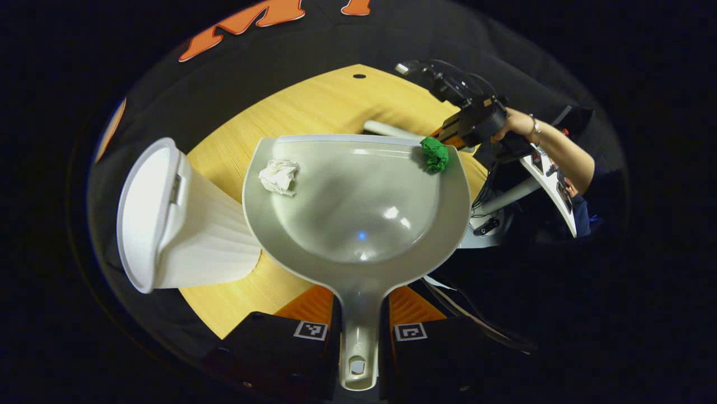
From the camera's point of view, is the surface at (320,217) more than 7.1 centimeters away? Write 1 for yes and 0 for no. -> 1
